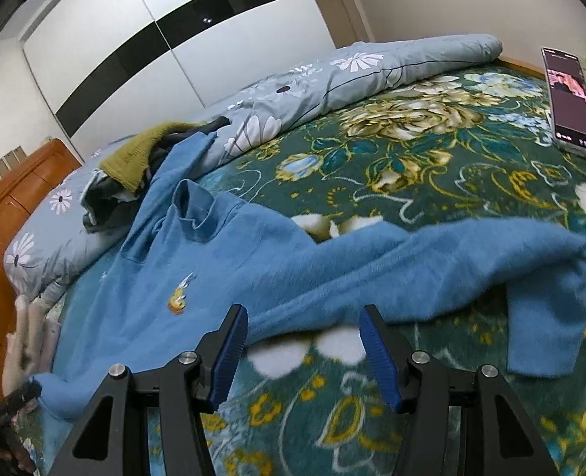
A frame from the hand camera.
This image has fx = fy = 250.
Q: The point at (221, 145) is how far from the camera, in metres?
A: Estimated at 0.485m.
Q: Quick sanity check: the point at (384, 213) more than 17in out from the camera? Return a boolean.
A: false
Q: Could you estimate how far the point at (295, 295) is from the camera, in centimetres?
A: Somewhere near 16.8cm.
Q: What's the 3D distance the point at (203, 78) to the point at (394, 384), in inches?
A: My estimate is 73.9in.
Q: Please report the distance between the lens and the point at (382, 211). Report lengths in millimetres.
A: Depth: 219mm.
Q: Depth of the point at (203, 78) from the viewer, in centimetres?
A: Around 138.5cm.
